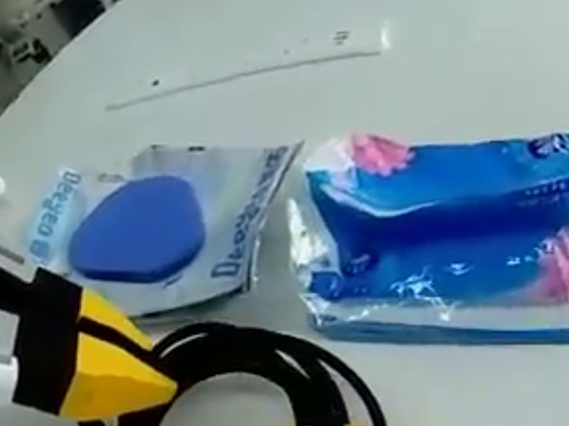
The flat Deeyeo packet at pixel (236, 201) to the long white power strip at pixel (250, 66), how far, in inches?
It comes to 7.0 inches.

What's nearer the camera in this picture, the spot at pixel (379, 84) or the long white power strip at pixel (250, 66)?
The spot at pixel (379, 84) is the nearer one.

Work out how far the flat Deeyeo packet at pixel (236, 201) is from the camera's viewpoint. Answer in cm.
Looks like 22.6 centimeters.

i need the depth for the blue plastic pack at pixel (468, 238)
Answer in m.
About 0.157 meters from the camera.

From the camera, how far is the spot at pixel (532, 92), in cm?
It's about 21.9 centimeters away.

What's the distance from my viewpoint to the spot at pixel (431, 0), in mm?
About 340 millimeters from the camera.

